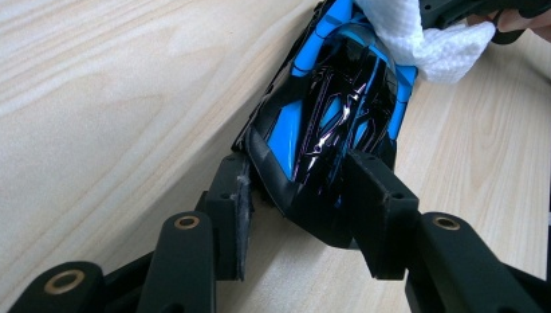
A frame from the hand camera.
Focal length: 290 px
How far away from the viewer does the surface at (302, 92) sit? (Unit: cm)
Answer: 10 cm.
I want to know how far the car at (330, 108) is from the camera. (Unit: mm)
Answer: 101 mm.
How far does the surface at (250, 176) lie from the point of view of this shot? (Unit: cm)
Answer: 10 cm.
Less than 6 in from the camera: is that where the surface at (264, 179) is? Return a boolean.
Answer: True
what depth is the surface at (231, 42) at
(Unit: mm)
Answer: 148 mm.
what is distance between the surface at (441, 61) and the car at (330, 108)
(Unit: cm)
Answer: 9 cm.
